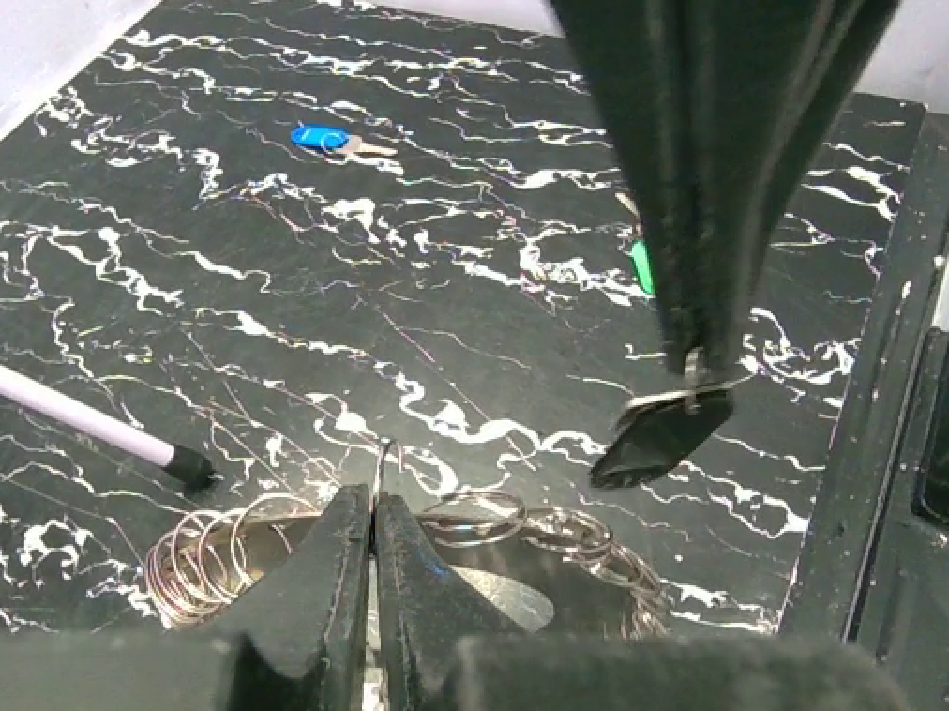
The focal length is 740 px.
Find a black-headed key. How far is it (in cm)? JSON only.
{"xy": [659, 441], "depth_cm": 16.4}
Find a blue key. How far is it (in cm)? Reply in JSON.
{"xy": [321, 139], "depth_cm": 60.1}
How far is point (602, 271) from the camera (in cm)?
49.3
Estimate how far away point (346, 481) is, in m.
0.431
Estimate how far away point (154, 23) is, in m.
0.740
